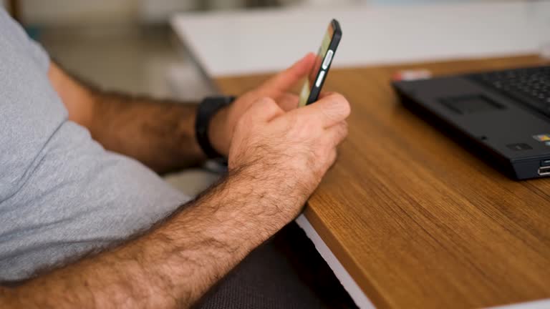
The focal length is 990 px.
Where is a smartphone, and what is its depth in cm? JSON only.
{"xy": [321, 64], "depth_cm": 110.5}
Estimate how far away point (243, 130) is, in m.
1.164
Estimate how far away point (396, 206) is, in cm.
105.2
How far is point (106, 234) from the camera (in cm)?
112.6
